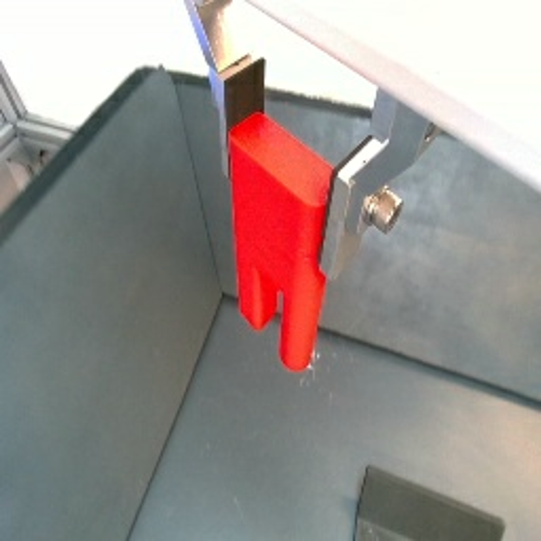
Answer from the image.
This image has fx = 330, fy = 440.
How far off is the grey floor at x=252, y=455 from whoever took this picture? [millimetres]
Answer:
The grey floor at x=252, y=455 sits about 354 millimetres away.
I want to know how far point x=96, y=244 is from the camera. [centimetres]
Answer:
Close to 33.6 centimetres.
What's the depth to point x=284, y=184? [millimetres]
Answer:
About 139 millimetres.
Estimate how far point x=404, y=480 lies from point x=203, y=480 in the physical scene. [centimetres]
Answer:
It comes to 19.8 centimetres.
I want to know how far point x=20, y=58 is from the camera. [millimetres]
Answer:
Its depth is about 650 millimetres.
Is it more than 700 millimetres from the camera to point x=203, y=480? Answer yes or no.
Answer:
No.
